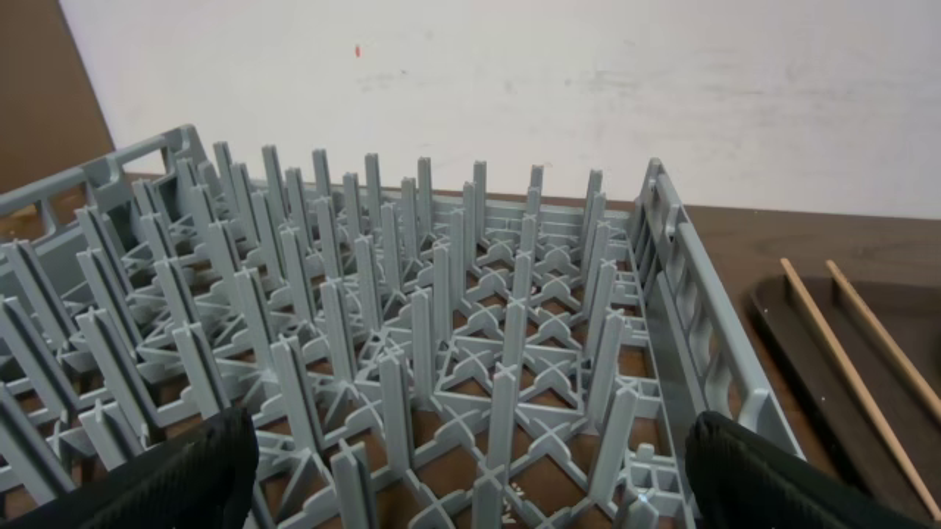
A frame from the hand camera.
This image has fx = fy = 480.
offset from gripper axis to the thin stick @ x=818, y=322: right: 269 millimeters, then down: 131 millimeters
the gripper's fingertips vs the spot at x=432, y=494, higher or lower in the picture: higher
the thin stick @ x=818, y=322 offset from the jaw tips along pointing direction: 242 millimeters
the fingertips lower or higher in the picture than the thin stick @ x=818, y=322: lower
